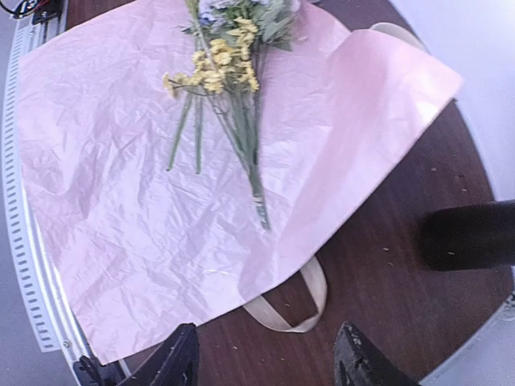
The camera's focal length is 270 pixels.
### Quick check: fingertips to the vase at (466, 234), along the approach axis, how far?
The vase at (466, 234): 16.9 centimetres.

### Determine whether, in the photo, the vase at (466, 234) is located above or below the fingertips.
In the photo, the vase at (466, 234) is above the fingertips.

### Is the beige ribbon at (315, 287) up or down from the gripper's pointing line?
Move down.

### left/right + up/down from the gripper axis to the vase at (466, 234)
It's 25.7 centimetres right and 7.3 centimetres down in the gripper's frame.

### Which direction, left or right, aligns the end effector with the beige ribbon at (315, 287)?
Looks like right.

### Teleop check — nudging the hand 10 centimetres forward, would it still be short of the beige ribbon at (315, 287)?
yes

